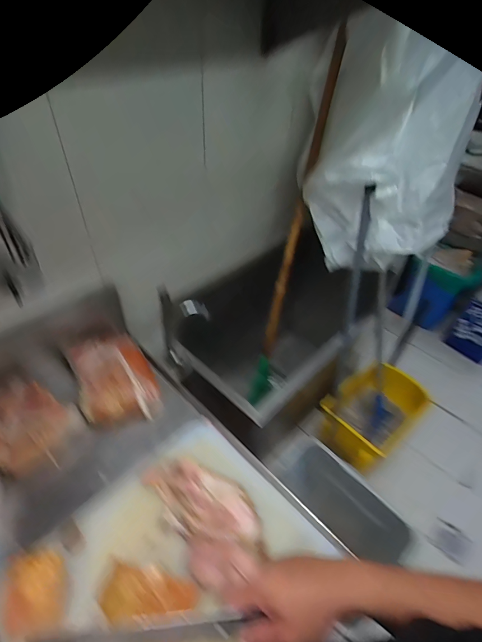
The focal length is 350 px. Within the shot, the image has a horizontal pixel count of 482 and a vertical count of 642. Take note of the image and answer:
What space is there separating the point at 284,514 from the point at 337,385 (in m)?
0.90

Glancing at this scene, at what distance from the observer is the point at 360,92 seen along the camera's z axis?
2.349 feet

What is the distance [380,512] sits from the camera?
0.96 meters

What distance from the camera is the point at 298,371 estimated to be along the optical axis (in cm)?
138.6

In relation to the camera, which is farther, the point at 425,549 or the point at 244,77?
the point at 425,549

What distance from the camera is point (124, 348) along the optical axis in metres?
0.74

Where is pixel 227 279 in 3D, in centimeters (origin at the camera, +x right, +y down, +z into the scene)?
(-5.1, -15.8, 134.6)

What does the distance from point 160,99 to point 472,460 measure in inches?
70.90

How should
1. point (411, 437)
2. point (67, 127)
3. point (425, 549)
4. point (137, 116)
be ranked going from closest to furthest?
1. point (67, 127)
2. point (137, 116)
3. point (425, 549)
4. point (411, 437)

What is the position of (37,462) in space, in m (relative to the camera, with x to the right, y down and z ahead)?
(-0.355, 0.247, 0.612)

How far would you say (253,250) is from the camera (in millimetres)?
1224

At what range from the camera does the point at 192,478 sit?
57.8 cm

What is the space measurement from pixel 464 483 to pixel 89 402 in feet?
4.90

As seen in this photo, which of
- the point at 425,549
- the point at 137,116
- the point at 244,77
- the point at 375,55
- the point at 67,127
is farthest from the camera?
the point at 425,549

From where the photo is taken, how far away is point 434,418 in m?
1.59

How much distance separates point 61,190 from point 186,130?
618 millimetres

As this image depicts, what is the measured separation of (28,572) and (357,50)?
1048mm

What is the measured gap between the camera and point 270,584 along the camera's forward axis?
355 millimetres

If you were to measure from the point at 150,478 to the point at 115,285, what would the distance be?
1.327 feet

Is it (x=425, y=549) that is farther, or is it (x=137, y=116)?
(x=425, y=549)

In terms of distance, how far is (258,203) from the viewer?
111.2 cm

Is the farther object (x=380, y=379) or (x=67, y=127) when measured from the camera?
(x=380, y=379)

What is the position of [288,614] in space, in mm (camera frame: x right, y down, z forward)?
(46, 280, 334)
